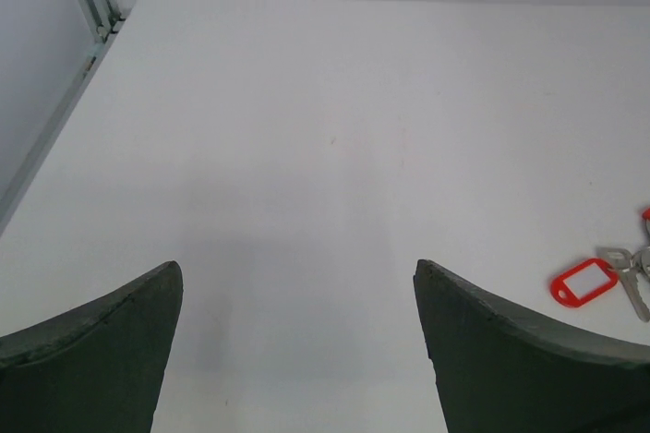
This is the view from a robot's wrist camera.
Would the red tag at x=590, y=277 make it through a 1 centimeter-wide passage?
A: Yes
B: No
B
